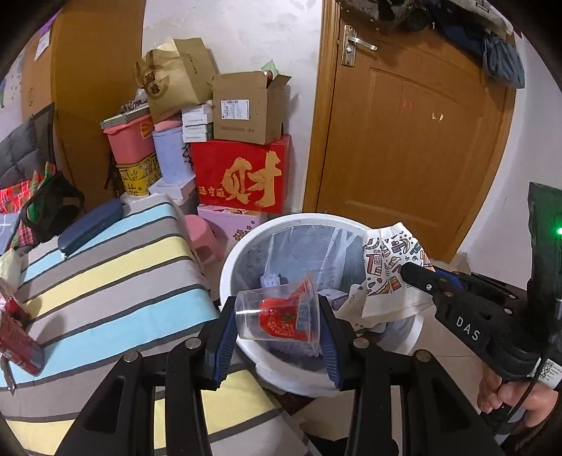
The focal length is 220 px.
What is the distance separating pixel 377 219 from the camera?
0.93 meters

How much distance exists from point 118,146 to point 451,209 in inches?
60.60

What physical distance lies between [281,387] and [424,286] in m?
0.15

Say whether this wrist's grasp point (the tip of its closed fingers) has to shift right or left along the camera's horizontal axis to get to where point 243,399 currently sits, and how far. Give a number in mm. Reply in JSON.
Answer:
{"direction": "left", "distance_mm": 28}

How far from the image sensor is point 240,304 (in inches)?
4.28

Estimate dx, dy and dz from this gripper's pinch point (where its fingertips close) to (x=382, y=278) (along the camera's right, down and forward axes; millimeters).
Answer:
(85, -8, 30)

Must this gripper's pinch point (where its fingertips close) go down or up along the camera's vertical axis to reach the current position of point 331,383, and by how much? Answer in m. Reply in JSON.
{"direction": "down", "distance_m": 0.077}

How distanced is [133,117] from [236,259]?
0.86 m

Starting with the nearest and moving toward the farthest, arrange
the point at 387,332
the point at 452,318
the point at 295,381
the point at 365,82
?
the point at 452,318, the point at 295,381, the point at 387,332, the point at 365,82

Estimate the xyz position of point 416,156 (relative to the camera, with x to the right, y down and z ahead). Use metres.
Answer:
(0.551, -0.357, 0.683)

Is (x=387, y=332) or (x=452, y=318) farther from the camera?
(x=387, y=332)

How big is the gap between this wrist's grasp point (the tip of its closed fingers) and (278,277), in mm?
192

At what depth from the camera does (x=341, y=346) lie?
0.07 meters

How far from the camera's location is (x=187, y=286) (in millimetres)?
219

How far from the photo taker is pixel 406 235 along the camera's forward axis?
16.4 centimetres

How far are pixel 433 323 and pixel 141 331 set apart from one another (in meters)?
1.00

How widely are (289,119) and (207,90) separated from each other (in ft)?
1.14

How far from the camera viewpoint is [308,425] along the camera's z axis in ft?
1.49

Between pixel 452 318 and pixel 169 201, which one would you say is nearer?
pixel 452 318

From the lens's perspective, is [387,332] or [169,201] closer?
[387,332]

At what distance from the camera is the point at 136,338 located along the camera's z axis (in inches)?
6.53

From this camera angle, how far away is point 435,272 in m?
0.14

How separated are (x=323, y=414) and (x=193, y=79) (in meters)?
1.16

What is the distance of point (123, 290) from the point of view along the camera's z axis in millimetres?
203

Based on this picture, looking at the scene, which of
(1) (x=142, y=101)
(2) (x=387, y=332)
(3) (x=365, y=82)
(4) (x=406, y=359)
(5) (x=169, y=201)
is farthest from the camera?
(1) (x=142, y=101)

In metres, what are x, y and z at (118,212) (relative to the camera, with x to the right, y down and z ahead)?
(-0.277, -0.058, 0.296)

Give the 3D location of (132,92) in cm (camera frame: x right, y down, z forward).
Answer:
(-73.8, -77.7, 68.9)
